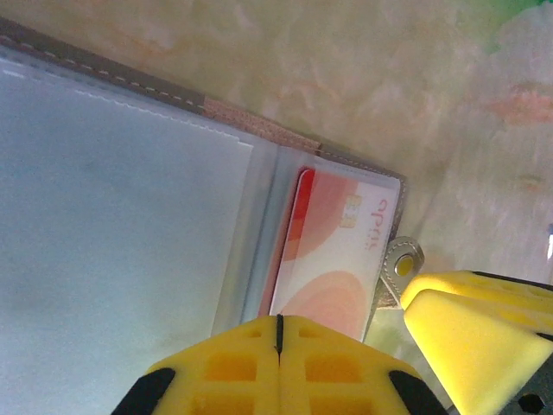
What's the depth of point (20,298) in this frame? Reply in plain English.
Answer:
Estimated at 6.2 cm.
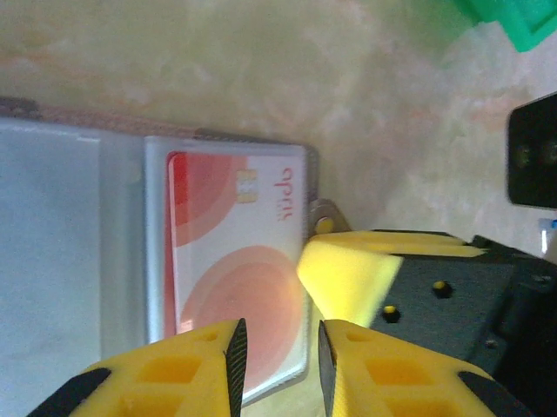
What's the depth of point (516,339) in this frame? Reply in plain English.
Answer:
Estimated at 11.0 cm.
